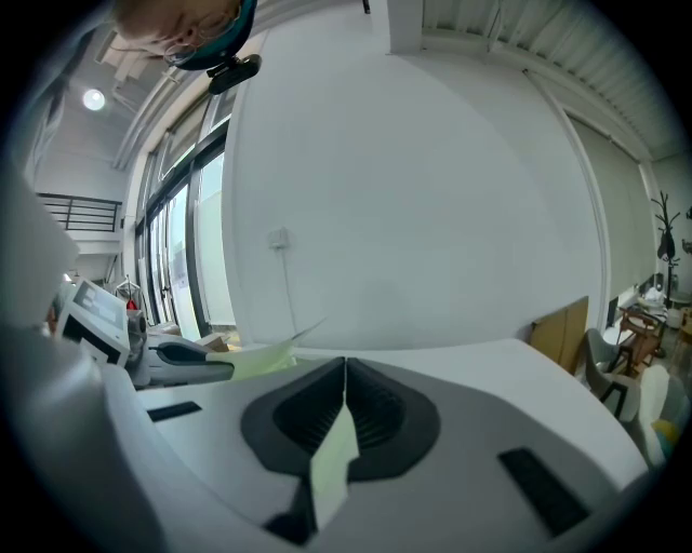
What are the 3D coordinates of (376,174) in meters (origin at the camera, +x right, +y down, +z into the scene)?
(0.124, -0.418, 0.601)

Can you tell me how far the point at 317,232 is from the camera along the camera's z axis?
674 millimetres

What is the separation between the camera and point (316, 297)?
0.691 m

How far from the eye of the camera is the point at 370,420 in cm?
7.3

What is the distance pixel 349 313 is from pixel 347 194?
1.621ft

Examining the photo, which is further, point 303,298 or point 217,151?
point 217,151

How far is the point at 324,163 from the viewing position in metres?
0.646

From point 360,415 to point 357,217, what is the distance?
63.6 cm

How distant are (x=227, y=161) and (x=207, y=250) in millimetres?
952

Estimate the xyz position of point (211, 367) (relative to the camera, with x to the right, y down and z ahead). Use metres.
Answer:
(-0.166, 0.113, 0.149)

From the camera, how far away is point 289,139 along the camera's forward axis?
679mm

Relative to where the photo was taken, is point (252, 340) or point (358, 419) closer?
point (358, 419)

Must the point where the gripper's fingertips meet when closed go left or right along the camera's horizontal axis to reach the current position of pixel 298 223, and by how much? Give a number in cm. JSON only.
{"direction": "left", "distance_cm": 20.6}

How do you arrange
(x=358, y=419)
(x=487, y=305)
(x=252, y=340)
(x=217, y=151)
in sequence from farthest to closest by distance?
(x=217, y=151), (x=252, y=340), (x=487, y=305), (x=358, y=419)

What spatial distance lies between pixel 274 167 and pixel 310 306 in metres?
0.723

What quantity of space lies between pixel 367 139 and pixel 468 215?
54.0 cm

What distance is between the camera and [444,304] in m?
0.570

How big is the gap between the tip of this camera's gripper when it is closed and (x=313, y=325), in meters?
0.638

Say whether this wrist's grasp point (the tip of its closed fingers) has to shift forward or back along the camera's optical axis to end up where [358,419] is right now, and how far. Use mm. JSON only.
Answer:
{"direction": "back", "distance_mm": 23}

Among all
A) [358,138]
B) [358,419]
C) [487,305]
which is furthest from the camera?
[358,138]

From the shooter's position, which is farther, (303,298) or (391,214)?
(303,298)

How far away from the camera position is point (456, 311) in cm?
55.9

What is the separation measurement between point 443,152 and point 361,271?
0.626m

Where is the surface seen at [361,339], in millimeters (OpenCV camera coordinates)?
(63, 268, 652)

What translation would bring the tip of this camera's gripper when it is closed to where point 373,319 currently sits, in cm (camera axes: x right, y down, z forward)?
(11.5, 12.2, 53.0)

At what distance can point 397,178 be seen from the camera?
58.4 centimetres

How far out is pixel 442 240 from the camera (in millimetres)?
560
